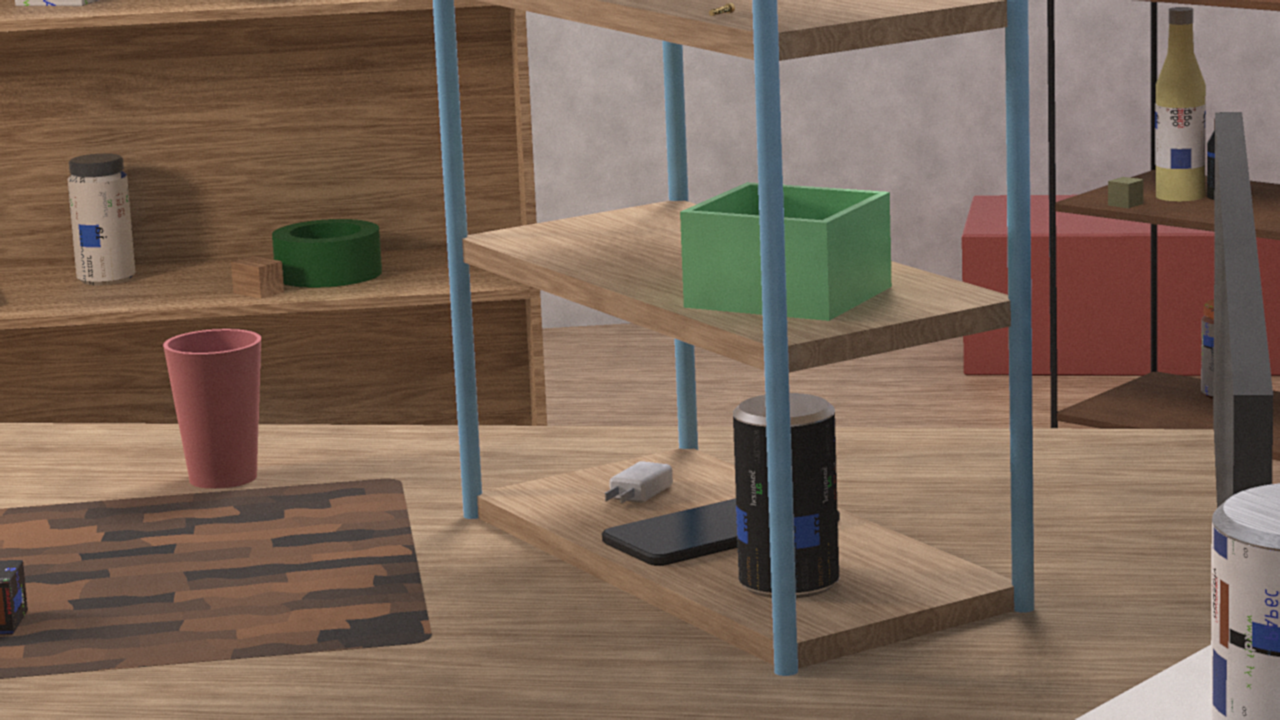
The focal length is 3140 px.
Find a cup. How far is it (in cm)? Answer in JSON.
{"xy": [217, 404], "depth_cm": 235.1}
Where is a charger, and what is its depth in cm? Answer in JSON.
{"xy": [640, 482], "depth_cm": 223.4}
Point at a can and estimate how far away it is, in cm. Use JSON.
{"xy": [806, 495], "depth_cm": 200.8}
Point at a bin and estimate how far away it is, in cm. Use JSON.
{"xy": [814, 250], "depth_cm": 194.5}
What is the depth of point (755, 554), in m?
2.025
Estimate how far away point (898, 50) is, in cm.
546.7
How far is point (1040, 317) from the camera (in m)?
5.078
